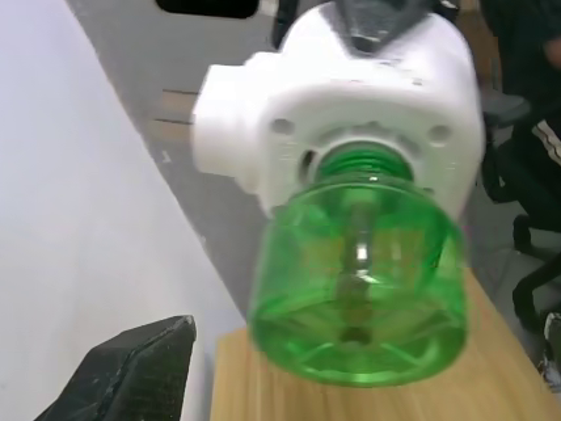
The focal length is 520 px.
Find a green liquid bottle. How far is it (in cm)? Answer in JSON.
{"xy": [358, 300], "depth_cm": 9.7}
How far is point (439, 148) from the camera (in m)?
0.120
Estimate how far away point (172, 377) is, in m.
0.088
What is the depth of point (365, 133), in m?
0.117
